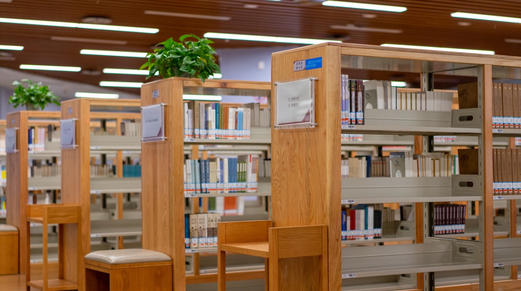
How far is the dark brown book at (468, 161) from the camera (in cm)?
441.4
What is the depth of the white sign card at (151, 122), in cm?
515.6
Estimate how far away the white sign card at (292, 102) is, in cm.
365.6
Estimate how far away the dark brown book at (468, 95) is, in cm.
444.1
